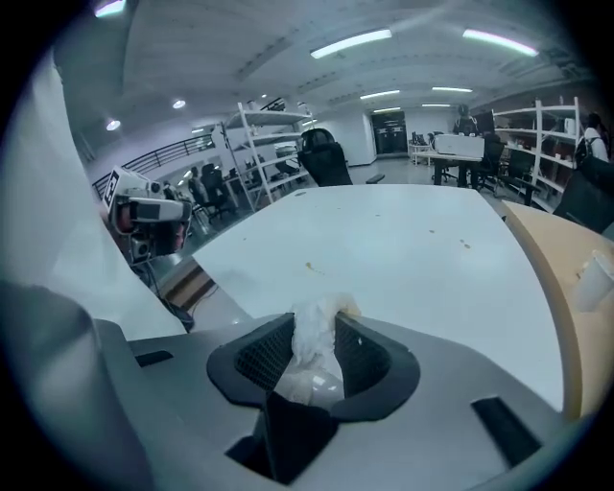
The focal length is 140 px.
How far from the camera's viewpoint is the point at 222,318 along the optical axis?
1118 mm

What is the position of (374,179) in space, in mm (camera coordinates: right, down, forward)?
(527, -558, 1140)

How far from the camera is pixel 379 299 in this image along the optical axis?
0.159 m

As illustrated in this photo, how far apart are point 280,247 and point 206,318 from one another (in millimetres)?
1457

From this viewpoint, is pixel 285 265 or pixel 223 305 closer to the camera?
pixel 285 265

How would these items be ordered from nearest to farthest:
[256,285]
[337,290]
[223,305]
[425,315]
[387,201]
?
1. [425,315]
2. [337,290]
3. [256,285]
4. [387,201]
5. [223,305]

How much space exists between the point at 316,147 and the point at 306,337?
1.145m

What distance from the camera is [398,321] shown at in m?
0.131

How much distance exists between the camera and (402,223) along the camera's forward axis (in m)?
0.272

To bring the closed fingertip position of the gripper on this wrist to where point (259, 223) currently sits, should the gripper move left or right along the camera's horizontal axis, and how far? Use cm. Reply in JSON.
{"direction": "left", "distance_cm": 17.6}

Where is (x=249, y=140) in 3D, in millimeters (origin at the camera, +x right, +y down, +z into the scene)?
(-915, -1495, 1725)

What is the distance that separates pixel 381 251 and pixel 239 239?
382 millimetres

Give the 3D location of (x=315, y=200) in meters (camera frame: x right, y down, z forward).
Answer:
(0.006, -0.162, 0.526)

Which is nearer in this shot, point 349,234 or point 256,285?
point 256,285

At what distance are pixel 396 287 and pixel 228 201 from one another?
3904mm

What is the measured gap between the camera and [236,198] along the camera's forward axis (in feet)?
11.151

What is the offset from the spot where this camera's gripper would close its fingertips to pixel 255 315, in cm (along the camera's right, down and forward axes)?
(-7.3, 4.6, 7.4)

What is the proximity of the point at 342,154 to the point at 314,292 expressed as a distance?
0.989 meters

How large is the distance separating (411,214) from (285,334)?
34.4 cm

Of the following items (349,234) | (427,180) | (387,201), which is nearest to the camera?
(349,234)

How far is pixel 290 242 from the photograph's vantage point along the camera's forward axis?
0.320 metres

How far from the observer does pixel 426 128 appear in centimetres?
342.2

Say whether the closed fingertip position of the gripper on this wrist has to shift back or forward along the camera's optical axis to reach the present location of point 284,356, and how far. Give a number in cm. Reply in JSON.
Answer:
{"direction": "back", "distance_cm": 2.3}

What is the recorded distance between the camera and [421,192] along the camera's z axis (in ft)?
1.256

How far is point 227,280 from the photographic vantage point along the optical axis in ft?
0.847

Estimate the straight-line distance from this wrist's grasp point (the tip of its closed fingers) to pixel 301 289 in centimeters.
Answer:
9.8

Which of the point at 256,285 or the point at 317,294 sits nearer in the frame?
the point at 317,294
